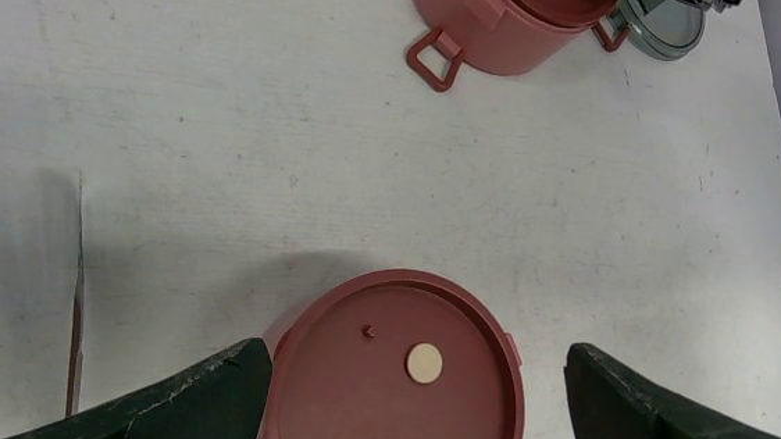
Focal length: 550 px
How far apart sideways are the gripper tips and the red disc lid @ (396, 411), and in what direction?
0.6 inches left

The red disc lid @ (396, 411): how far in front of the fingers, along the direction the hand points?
1.9 inches

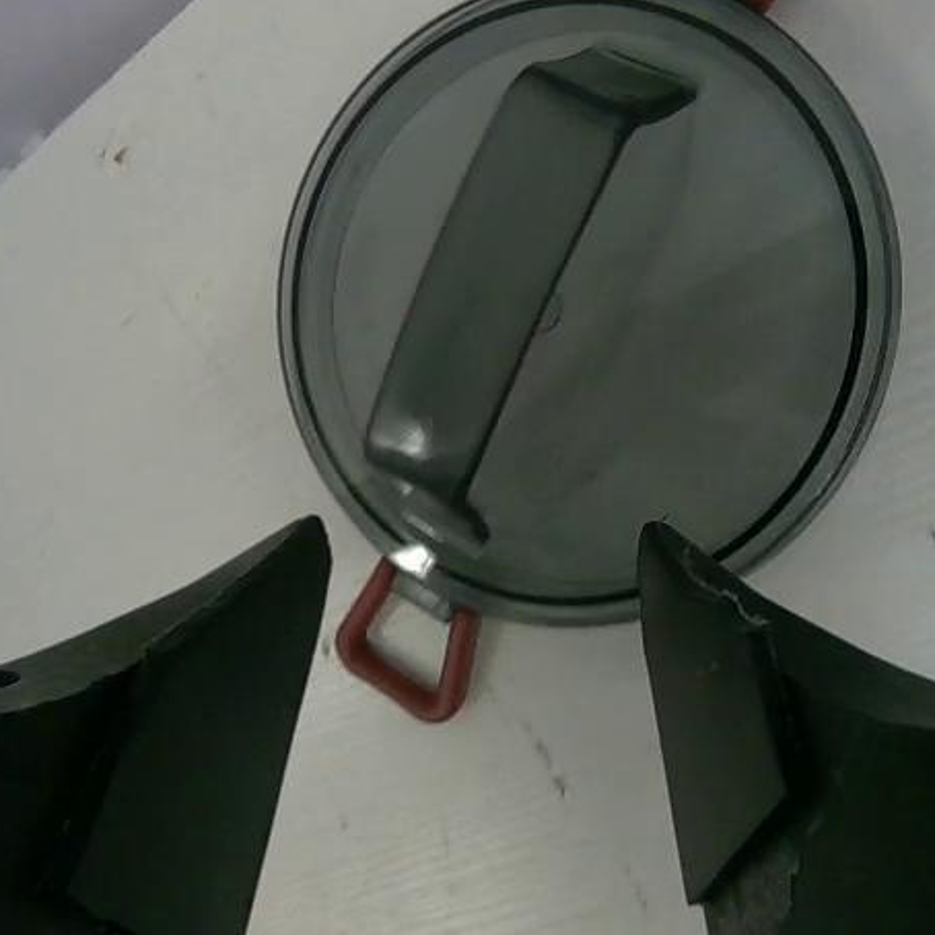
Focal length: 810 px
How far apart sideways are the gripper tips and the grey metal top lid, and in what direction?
0.9 inches right

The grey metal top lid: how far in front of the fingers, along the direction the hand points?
2.4 inches

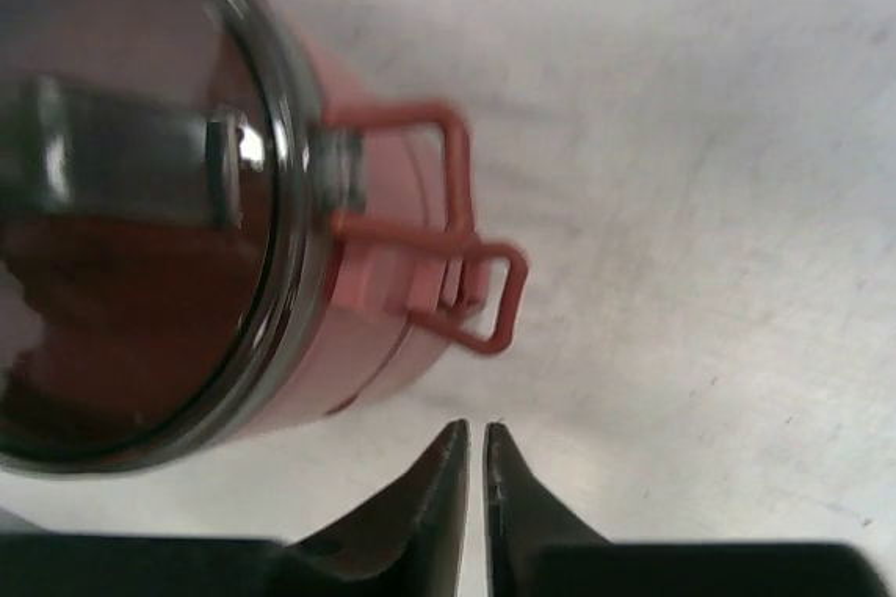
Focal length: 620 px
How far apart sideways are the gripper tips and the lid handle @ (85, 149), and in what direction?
2.9 inches left

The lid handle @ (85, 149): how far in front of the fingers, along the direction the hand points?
0.9 inches

